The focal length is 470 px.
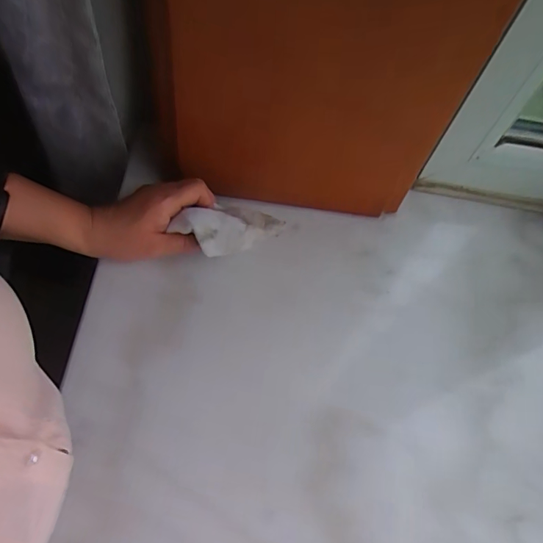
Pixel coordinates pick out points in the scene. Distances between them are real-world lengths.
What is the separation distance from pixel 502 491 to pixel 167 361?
0.318 metres

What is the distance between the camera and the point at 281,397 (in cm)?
44.6

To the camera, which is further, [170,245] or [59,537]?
[170,245]

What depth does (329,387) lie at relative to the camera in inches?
17.80

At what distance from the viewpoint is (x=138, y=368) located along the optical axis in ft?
1.425

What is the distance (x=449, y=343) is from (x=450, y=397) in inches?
2.15

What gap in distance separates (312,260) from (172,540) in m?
0.296

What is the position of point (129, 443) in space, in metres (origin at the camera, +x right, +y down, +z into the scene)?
(-0.125, 0.152, 0.407)

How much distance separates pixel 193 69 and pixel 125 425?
0.314m

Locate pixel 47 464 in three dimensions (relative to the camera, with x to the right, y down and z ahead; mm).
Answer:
(-147, 126, 298)

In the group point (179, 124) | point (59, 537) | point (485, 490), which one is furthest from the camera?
point (179, 124)

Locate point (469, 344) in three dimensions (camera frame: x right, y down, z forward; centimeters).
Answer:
(19.6, 7.3, 48.4)

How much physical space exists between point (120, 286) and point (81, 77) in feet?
0.723

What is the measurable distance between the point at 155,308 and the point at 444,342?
28.8 cm

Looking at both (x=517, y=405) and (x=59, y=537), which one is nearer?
(x=59, y=537)

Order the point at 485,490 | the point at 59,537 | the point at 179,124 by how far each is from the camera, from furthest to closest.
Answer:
the point at 179,124 → the point at 485,490 → the point at 59,537

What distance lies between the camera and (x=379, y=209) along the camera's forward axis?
1.808 ft

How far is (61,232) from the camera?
1.461 feet

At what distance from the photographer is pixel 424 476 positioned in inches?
16.58

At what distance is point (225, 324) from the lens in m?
0.467

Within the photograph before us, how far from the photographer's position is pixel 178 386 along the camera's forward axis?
0.437m

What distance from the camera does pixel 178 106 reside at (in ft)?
1.498
